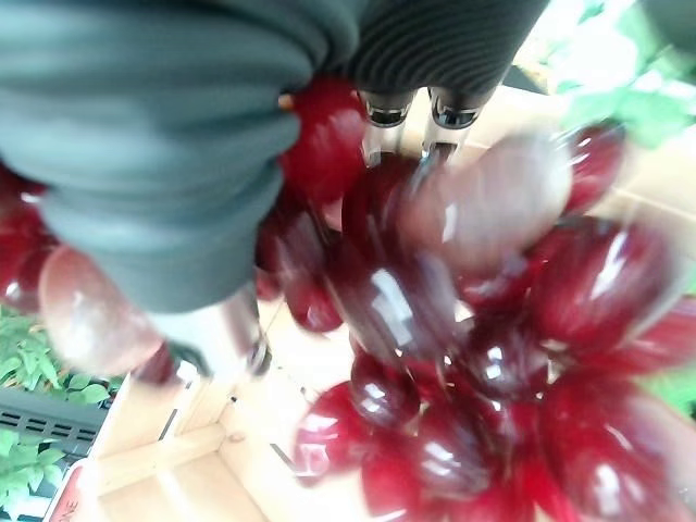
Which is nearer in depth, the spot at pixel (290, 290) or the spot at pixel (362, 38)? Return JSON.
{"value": "spot at pixel (362, 38)"}
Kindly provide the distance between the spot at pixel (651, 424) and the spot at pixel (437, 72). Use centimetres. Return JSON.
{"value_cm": 9.1}
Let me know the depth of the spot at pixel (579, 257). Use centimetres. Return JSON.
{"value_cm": 8.2}
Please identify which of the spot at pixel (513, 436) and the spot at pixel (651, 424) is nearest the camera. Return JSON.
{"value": "spot at pixel (651, 424)"}
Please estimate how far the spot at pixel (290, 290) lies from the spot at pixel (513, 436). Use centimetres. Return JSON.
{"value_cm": 7.5}
